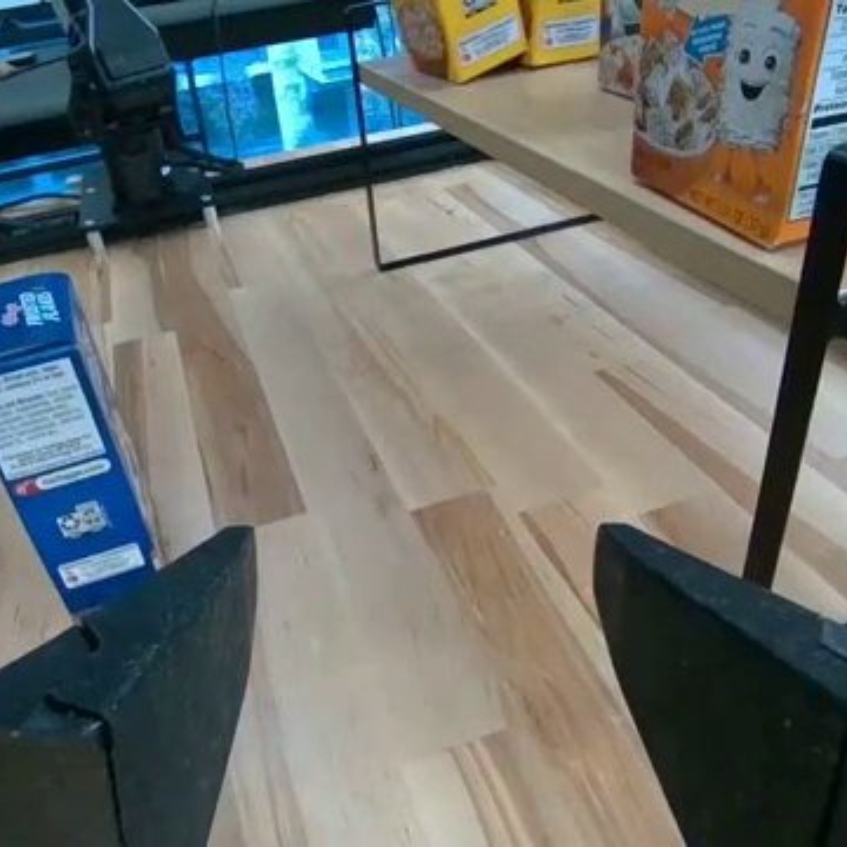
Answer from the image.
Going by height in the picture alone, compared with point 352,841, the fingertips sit higher.
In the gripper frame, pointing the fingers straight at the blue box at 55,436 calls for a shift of 0.123 m left and 0.046 m down.
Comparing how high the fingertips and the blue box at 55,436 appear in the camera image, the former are lower.
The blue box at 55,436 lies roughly 0.208 m from the fingertips.
